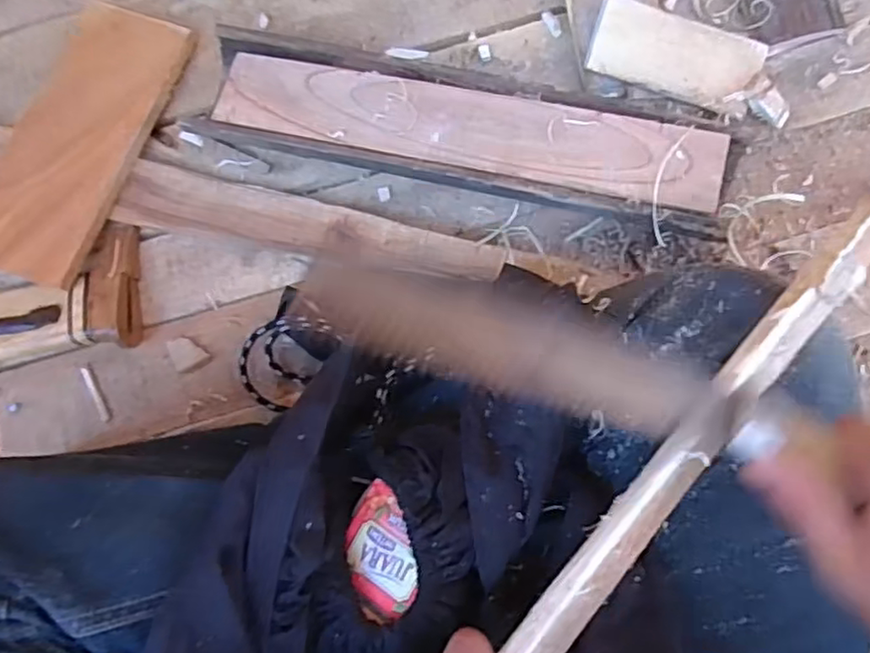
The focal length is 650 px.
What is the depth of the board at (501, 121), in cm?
48.4
